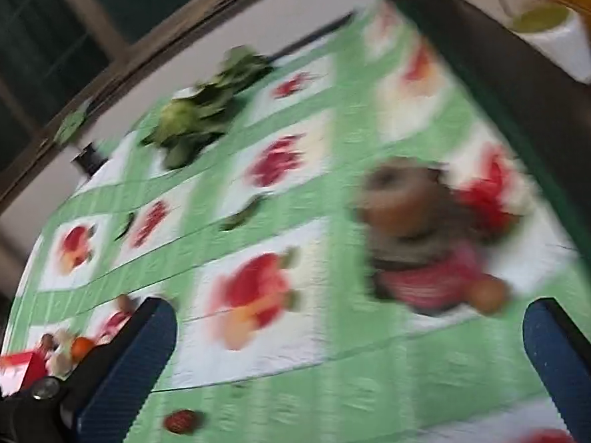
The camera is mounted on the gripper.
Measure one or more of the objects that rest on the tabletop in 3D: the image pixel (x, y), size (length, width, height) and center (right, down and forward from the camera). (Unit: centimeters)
1. brown clay figurine: [425, 254], [5.9, 3.2, 8.6], [6.4, 1.5, 19.1] cm

